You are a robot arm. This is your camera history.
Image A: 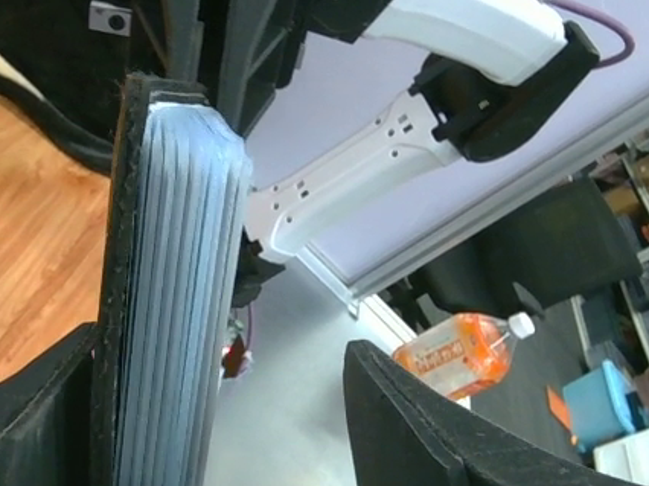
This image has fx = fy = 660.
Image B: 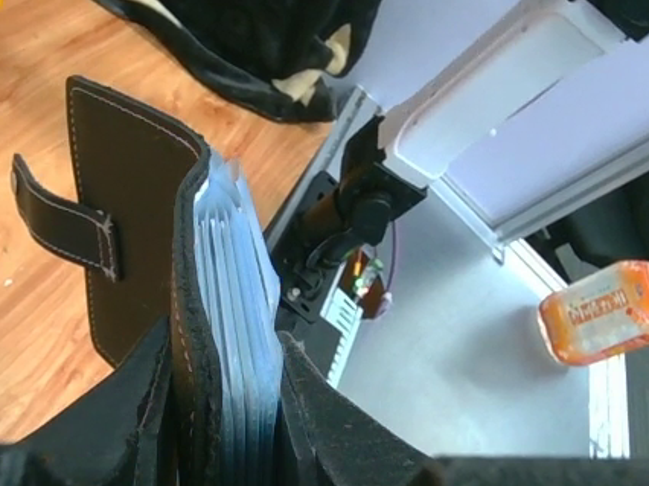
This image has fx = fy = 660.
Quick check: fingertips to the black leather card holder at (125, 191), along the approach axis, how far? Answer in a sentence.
The gripper's remaining advance to be level with the black leather card holder at (125, 191) is 5.4 centimeters.
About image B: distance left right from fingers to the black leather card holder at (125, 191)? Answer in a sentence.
The TCP must translate sideways to align with the black leather card holder at (125, 191), by 3.2 centimeters to the left.
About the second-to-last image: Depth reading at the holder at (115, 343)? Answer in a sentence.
The camera sees the holder at (115, 343) at a depth of 10.1 centimeters.
